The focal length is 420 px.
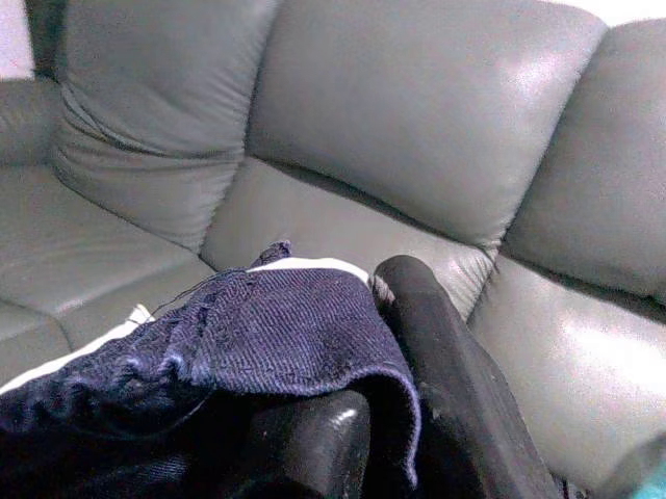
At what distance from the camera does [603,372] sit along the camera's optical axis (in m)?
0.551

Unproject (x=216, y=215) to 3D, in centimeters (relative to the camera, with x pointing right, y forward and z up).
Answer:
(-23.2, 84.2, 5.9)

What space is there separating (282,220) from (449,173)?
300 millimetres

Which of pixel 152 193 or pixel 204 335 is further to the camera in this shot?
pixel 152 193

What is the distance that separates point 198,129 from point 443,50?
477 mm

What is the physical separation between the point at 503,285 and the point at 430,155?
0.226 metres

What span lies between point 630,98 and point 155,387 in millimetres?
656

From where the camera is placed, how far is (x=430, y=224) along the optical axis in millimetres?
674

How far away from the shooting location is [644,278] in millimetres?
549

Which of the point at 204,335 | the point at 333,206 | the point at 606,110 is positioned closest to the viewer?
the point at 204,335

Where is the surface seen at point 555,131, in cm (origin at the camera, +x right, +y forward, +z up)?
(30.8, 58.2, 15.8)

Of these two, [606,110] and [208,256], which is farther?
[208,256]

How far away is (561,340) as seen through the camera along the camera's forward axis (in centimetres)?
58.2

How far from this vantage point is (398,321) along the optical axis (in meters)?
0.073

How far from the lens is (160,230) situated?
0.861 m

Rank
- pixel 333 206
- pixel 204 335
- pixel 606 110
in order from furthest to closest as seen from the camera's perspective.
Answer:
pixel 333 206 → pixel 606 110 → pixel 204 335

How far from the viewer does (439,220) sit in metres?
0.660

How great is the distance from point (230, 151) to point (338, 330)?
2.731ft

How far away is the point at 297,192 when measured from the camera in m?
0.761

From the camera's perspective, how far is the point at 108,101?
0.851 m

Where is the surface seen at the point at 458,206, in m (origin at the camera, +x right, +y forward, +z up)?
(0.188, 0.634, 0.058)

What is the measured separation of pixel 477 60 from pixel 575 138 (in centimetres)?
17.1

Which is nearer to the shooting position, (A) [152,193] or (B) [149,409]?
(B) [149,409]
